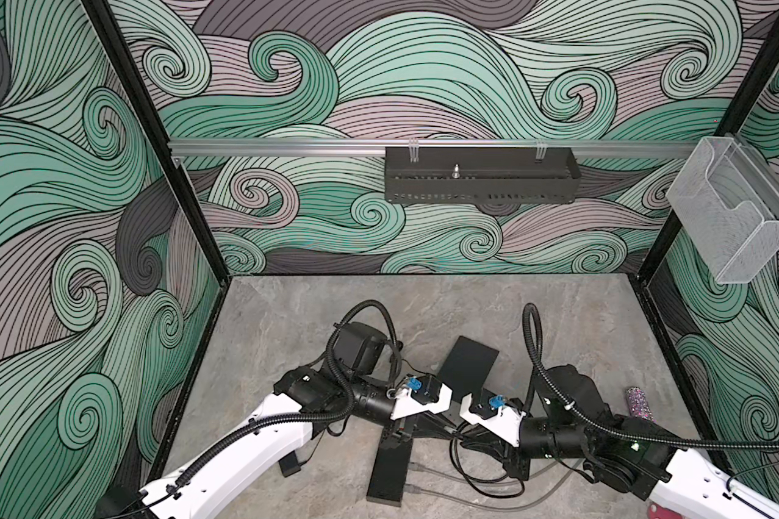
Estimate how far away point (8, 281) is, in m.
0.617
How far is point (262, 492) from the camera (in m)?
0.858
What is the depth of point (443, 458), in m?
0.905
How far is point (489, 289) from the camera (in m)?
1.227
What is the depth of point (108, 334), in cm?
82.5
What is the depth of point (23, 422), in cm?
64.5
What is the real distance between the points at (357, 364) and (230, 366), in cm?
57.1
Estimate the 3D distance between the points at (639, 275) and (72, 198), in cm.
133.7
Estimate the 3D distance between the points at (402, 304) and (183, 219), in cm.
58.4
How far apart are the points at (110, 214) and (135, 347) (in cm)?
26.5
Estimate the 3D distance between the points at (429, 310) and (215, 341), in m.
0.544
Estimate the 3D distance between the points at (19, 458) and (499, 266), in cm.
108.2
